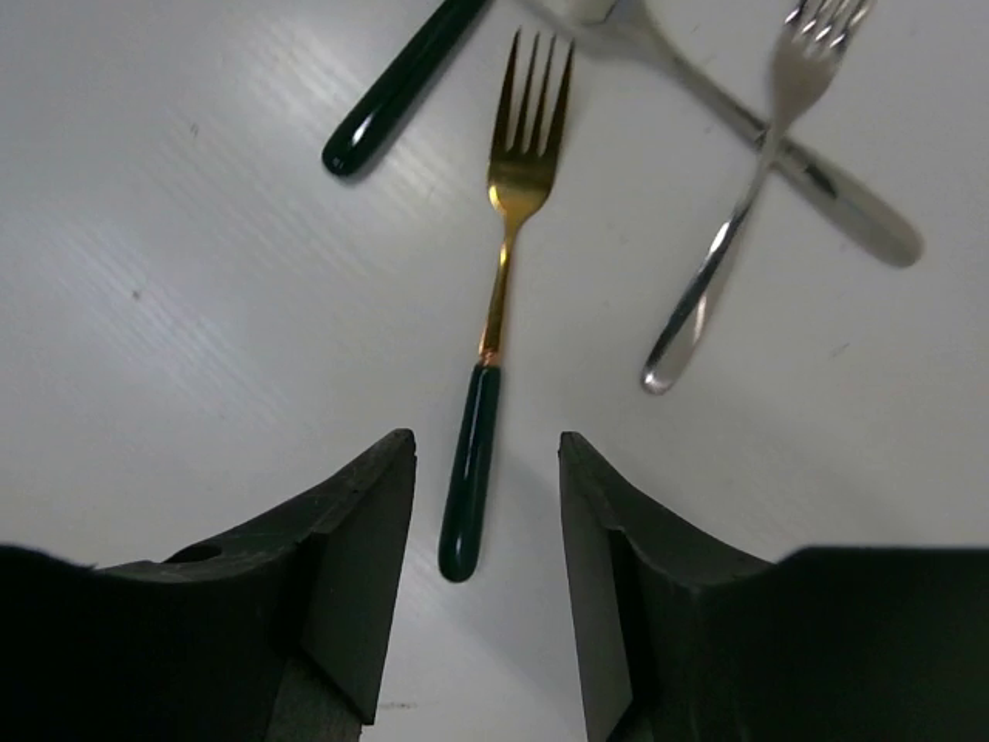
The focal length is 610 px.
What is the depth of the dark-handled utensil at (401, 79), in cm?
19.8
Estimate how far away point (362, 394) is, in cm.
22.3
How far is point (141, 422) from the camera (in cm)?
22.4
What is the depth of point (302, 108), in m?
0.207
